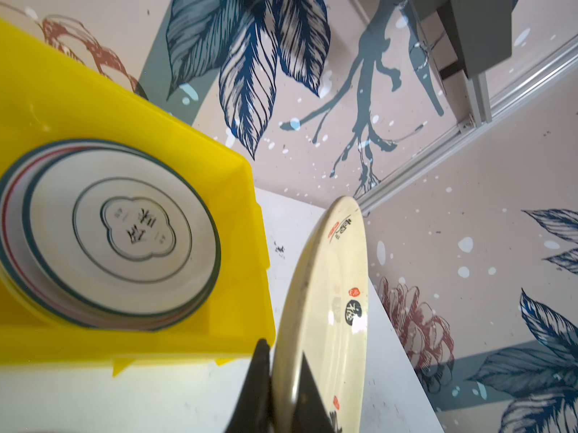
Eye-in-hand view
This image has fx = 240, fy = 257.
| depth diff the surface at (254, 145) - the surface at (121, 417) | 10in. |
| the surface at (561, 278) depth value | 20in. |
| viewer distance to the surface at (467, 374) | 23in. |
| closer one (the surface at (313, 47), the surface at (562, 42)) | The surface at (313, 47). |
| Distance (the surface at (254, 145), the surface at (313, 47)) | 7in. |
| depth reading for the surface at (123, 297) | 8in. |
